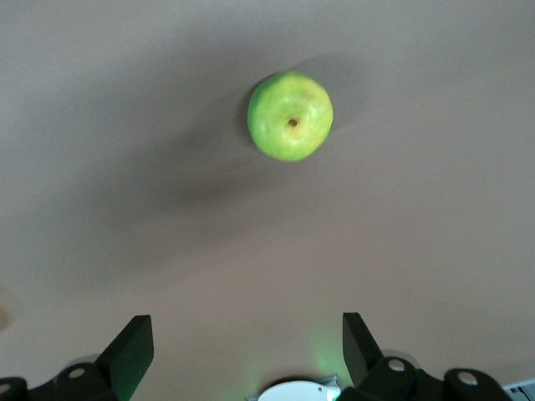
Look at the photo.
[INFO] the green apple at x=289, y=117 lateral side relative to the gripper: right
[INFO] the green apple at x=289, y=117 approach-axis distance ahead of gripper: 5 in
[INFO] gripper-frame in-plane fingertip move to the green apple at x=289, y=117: right by 1 in; up by 5 in
